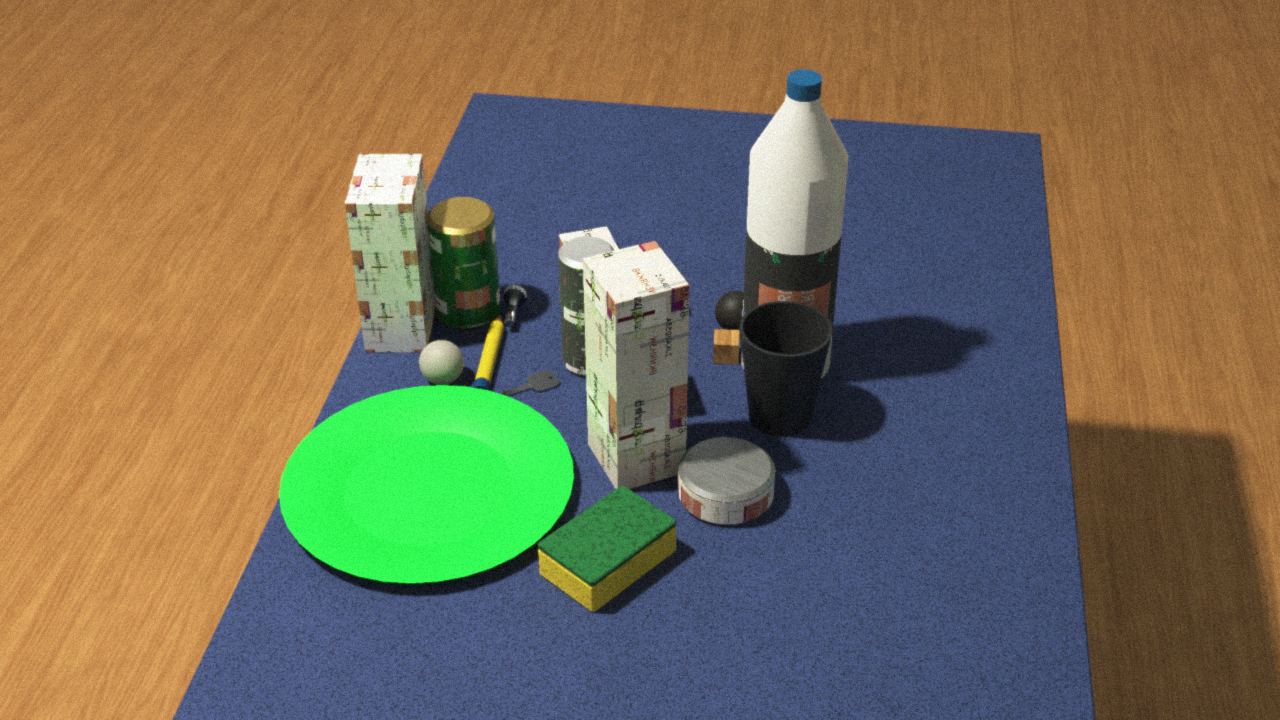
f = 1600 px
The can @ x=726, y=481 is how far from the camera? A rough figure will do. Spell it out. One hundred thirty-eight centimetres.
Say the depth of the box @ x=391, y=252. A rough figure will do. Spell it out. One hundred fifty-one centimetres.
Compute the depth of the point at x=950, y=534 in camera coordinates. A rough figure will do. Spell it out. One hundred thirty-eight centimetres.
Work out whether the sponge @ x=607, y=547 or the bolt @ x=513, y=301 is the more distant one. The bolt.
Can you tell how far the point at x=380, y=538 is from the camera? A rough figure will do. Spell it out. One hundred thirty-seven centimetres.
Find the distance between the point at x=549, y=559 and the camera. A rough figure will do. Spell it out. One hundred thirty-two centimetres.
